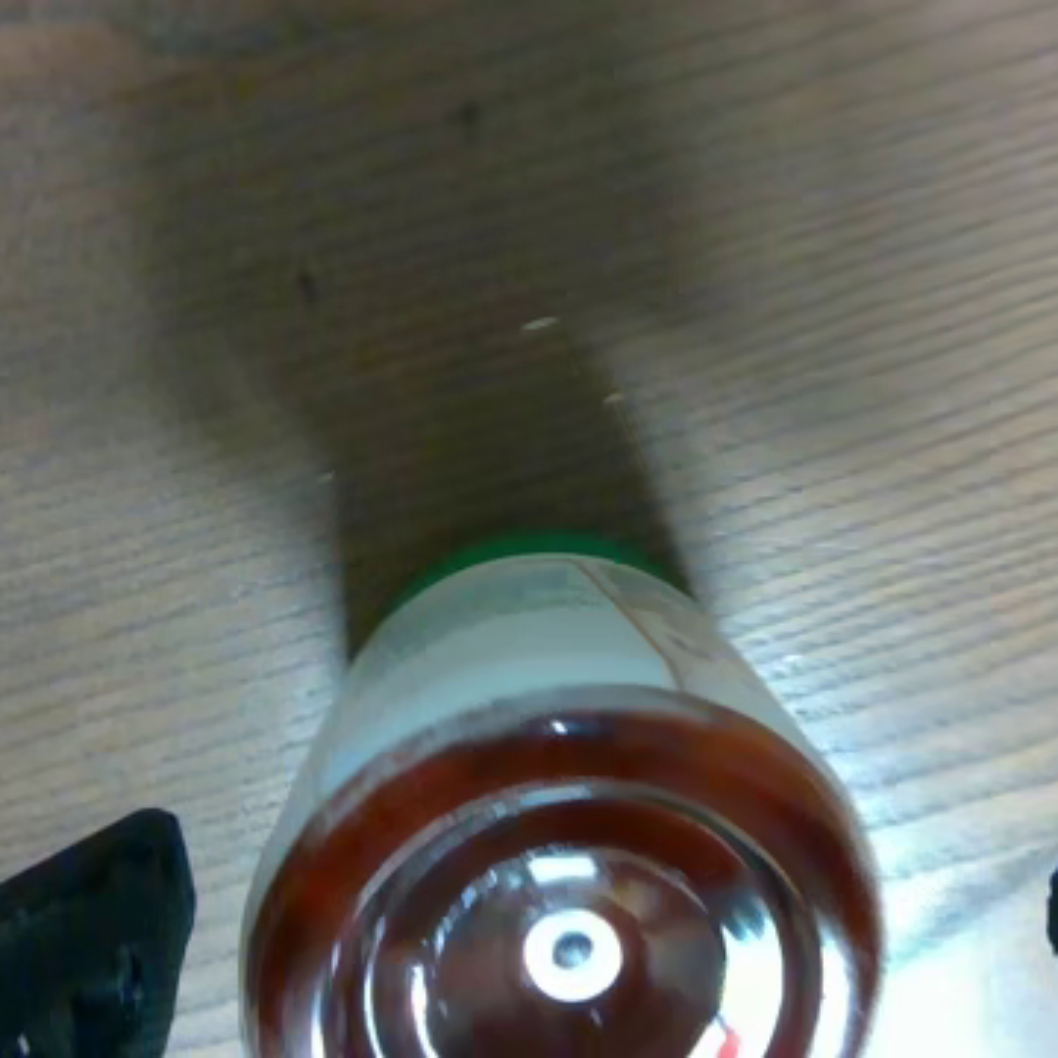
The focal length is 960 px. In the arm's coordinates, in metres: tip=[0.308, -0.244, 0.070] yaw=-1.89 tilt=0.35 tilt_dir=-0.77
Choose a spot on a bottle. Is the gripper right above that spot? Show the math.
Bottle: at (565, 868)
Spot straight below the gripper: (612, 867)
Error right in the picture ~ -0.005 m
Error up in the picture ~ 0.002 m
Picture right, in the arm's axes = (cos(yaw), sin(yaw)) = (cos(-1.89), sin(-1.89)) = (-0.314, -0.949)
Picture up, in the arm's axes = (-sin(yaw), cos(yaw)) = (0.949, -0.314)
Move = error right * picture right + error up * picture up = -0.005 * (-0.314, -0.949) + 0.002 * (0.949, -0.314) = (0.003, 0.004) m
Goal = tip + move = (0.308, -0.244) + (0.003, 0.004) = (0.311, -0.240) m
Length of the move = sqrt(0.003**2 + 0.004**2) = 0.005 m
Lined up (within 0.02 m)? 0.005 < 0.02, so yes
